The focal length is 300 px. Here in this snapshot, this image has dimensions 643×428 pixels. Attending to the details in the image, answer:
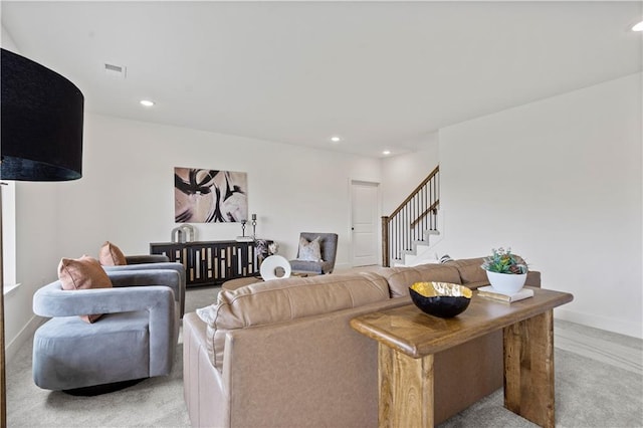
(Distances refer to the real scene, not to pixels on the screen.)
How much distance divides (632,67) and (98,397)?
5.11 m

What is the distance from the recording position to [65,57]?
262 cm

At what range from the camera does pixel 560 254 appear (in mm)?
3449

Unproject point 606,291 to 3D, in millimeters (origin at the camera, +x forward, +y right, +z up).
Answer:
(3129, 2949, -806)

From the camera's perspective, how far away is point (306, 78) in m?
3.03

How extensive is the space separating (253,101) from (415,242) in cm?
338

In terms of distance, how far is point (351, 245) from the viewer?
6.62 meters

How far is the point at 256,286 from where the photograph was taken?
120cm

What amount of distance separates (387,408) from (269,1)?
92.0 inches

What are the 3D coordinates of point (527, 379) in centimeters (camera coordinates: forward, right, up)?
(168, 115, -92)

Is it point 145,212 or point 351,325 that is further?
point 145,212

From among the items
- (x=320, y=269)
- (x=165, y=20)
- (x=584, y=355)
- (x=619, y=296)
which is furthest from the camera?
(x=320, y=269)

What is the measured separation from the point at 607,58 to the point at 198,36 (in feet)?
11.5

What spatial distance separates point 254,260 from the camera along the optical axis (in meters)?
4.98

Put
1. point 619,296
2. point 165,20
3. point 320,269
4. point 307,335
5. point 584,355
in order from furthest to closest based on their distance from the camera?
point 320,269 > point 619,296 > point 584,355 > point 165,20 > point 307,335

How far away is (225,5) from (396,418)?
2464mm

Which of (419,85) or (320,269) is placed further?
(320,269)

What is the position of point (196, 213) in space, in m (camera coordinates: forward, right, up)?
(4.83, -2.00, 0.01)

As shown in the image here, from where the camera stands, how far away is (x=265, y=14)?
81.1 inches

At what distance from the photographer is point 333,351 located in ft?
3.94

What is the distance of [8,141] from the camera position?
2.55 ft

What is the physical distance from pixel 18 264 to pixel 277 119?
3167 mm

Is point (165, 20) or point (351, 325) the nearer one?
point (351, 325)
